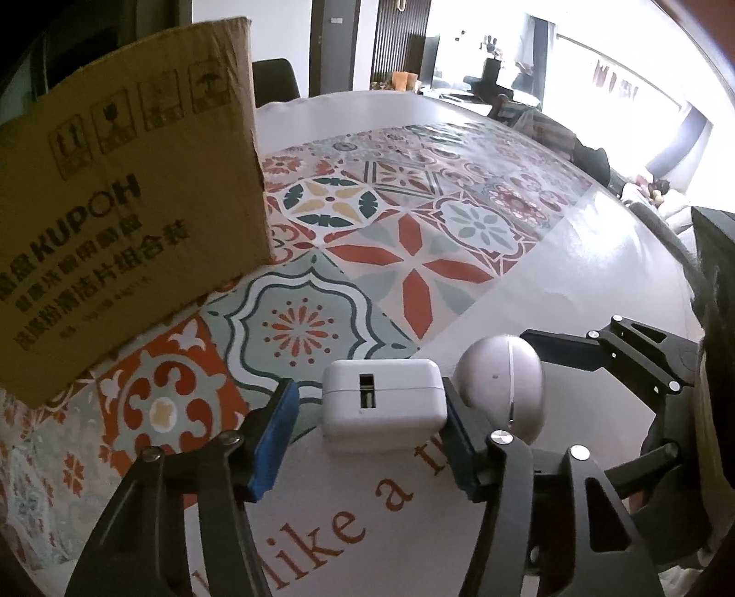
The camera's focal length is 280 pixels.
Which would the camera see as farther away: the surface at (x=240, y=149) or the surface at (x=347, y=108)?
The surface at (x=347, y=108) is the farther one.

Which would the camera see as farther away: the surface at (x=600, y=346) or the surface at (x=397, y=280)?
The surface at (x=397, y=280) is the farther one.

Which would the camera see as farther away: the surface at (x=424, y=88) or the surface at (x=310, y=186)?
The surface at (x=424, y=88) is the farther one.

